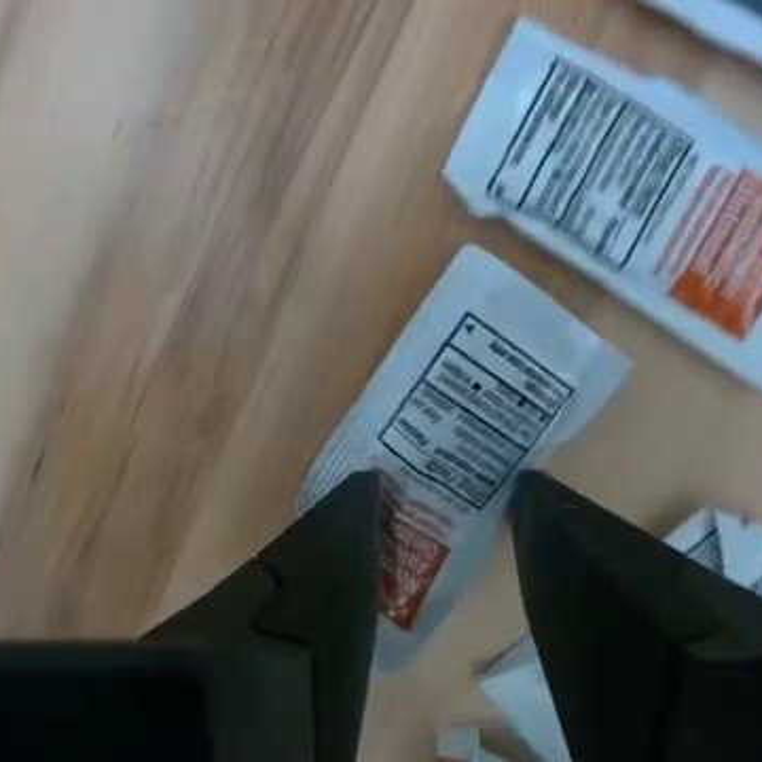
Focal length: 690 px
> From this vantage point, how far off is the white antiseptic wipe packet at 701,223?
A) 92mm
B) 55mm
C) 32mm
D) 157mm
A)
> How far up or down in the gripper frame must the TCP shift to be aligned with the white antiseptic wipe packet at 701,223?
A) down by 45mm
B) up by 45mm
B)
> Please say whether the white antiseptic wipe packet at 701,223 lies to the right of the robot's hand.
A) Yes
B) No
A)
